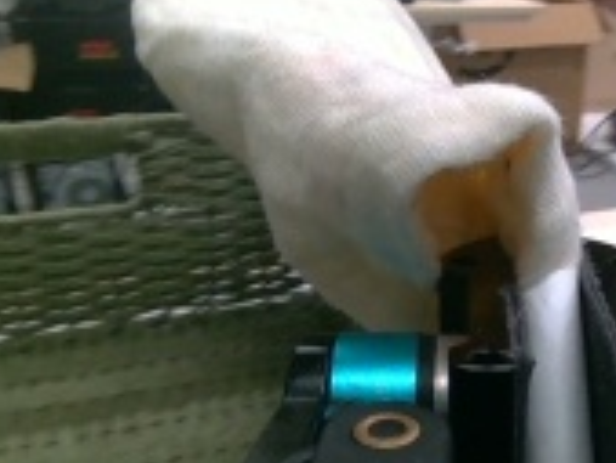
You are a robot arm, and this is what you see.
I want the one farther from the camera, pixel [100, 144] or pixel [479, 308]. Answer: pixel [100, 144]
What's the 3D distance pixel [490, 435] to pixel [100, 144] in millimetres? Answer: 365
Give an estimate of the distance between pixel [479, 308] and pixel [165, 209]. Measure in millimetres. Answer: 352
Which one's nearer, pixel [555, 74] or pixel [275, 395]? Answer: pixel [275, 395]
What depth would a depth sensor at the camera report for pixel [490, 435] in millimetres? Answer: 78
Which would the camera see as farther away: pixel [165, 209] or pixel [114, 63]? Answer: pixel [114, 63]
